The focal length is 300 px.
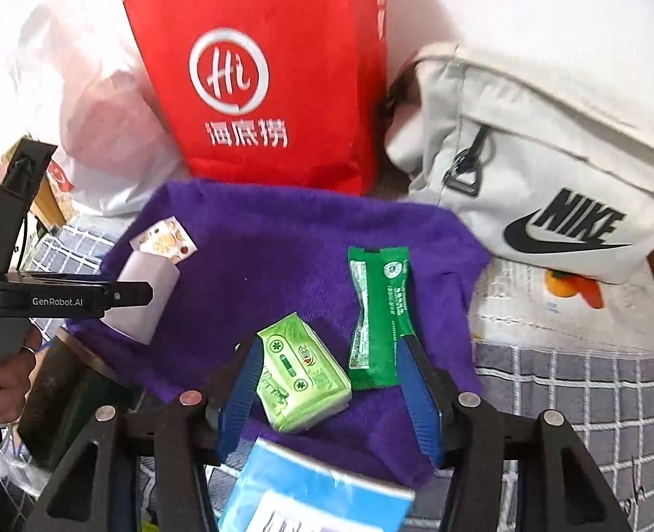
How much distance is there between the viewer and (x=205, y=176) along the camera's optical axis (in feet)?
1.099

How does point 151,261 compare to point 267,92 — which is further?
point 151,261

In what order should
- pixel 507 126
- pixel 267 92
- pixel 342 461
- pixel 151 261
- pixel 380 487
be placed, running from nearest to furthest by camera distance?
pixel 380 487
pixel 342 461
pixel 507 126
pixel 267 92
pixel 151 261

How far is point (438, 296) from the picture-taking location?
216 millimetres

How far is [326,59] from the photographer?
0.186m

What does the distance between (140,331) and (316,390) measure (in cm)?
15.8

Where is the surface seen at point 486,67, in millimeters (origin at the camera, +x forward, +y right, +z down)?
(163, 117, -146)

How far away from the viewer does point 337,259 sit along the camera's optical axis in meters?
0.269

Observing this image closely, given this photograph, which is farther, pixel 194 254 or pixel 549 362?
pixel 194 254

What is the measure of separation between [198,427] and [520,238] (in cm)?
26.5

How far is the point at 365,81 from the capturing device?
21.2 centimetres

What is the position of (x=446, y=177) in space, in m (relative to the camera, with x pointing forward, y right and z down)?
(0.232, 0.100, -0.074)

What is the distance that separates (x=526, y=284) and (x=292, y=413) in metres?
0.235

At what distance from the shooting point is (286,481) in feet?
0.396

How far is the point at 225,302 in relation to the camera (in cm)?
25.4

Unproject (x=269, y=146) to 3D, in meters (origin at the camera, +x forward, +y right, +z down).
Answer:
(0.267, -0.054, -0.113)

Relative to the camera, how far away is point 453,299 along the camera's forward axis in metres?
0.206

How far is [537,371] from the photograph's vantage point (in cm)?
18.9

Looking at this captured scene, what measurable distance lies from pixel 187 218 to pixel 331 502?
30.8 centimetres

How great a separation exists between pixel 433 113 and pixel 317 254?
0.531ft

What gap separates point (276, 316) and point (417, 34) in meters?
0.315

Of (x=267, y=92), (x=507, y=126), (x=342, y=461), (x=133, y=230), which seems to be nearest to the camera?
(x=342, y=461)
